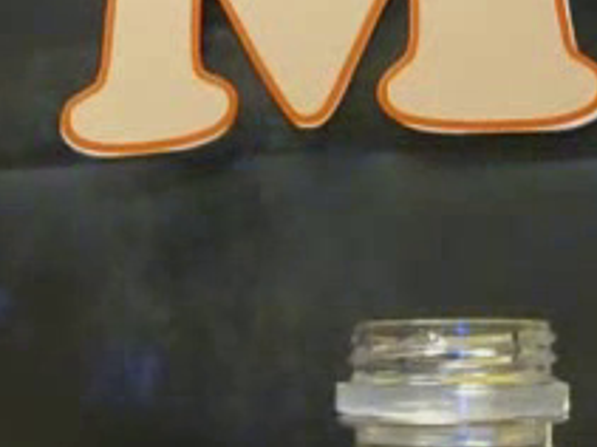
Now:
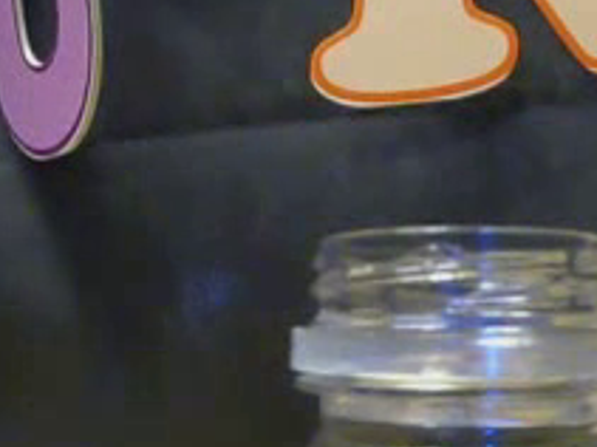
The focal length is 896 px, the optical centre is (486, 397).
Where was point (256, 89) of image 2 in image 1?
[14, 136]
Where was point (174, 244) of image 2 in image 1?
out of view
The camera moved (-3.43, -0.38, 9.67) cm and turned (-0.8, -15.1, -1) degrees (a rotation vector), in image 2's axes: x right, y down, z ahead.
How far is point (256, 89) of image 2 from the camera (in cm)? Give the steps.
Match in image 1: (14, 136)
Lens distortion: too large to triangulate
Estimated depth ≈ 55.3 cm
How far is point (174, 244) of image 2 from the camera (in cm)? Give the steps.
Match in image 1: out of view, so can't triangulate
Estimated depth ≈ 58.0 cm
